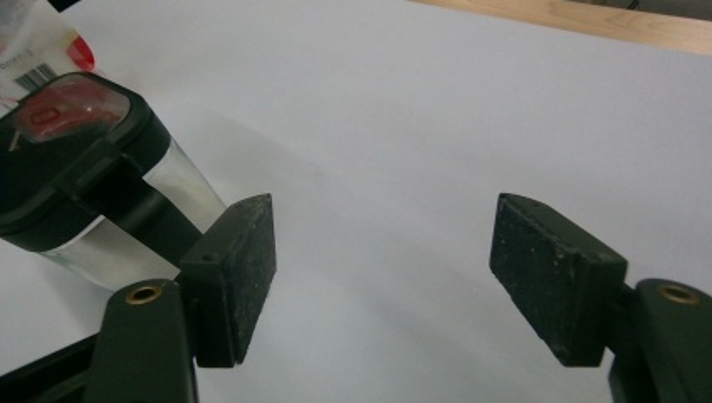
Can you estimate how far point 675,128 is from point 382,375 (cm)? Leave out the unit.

21

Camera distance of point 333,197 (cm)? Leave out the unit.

22

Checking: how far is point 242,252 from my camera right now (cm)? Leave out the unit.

8

